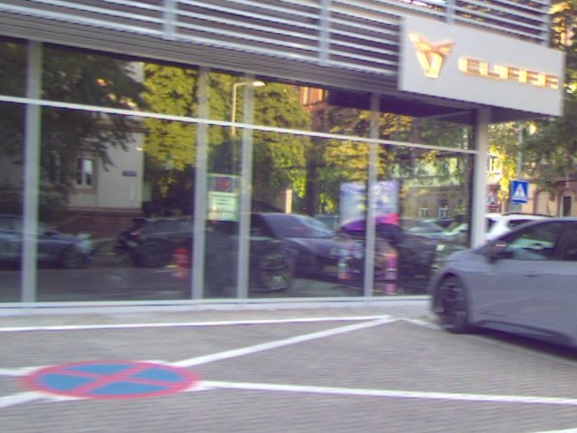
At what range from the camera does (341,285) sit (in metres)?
12.3

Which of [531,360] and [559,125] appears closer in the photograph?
[531,360]

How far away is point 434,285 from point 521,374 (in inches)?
118

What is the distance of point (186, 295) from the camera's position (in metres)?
11.1

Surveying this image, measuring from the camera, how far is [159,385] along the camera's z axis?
6690mm

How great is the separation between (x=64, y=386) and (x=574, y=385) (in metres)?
4.35

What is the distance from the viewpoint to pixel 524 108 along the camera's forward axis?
1335 centimetres

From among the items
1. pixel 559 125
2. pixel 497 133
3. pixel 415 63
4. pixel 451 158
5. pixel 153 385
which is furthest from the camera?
pixel 451 158

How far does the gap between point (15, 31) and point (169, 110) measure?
1958 millimetres

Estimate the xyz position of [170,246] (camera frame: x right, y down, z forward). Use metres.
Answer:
(-1.58, 0.40, 11.60)

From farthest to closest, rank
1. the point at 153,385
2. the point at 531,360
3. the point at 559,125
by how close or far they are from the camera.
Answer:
the point at 559,125, the point at 531,360, the point at 153,385

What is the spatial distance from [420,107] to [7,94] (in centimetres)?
677

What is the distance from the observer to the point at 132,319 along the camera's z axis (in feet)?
32.0

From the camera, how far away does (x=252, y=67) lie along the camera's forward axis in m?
11.5

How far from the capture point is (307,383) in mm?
6831

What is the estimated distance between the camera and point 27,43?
1018 cm

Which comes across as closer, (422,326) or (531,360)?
(531,360)

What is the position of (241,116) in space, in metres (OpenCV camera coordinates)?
(-0.61, -1.31, 11.42)

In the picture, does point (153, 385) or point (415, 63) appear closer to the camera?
point (153, 385)

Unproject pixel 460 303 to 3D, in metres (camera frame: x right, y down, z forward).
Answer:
(2.11, 1.03, 9.83)

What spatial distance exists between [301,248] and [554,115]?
5.90 metres

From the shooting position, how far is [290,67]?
38.5 ft

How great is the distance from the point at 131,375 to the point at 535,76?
8486 millimetres
